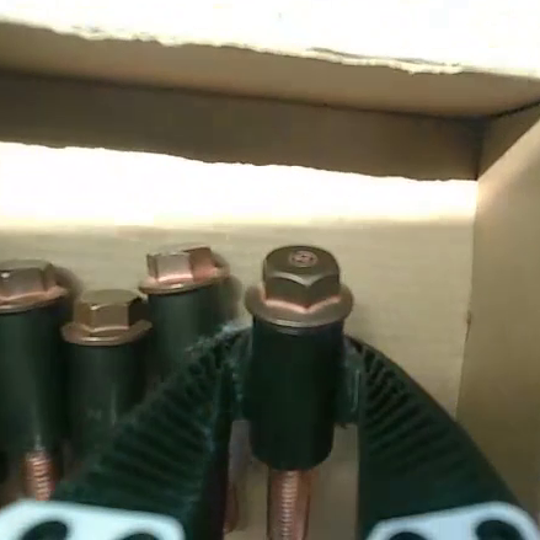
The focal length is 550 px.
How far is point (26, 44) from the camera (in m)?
0.108
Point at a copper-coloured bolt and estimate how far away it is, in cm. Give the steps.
Position in the image: (183, 266)
Endpoints: (178, 246), (185, 289)
Apparent size = √((185 - 178)² + (289 - 246)²) = 44 px
Physical size ≈ 1.0 cm
Distance = focal length × physical size / apparent size = 550 × 1.0 / 44 = 12.5 cm
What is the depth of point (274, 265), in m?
0.108
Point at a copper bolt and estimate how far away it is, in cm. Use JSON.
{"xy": [288, 485], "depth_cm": 12.1}
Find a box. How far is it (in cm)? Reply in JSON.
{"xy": [78, 151], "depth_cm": 14.3}
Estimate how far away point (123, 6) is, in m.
0.143
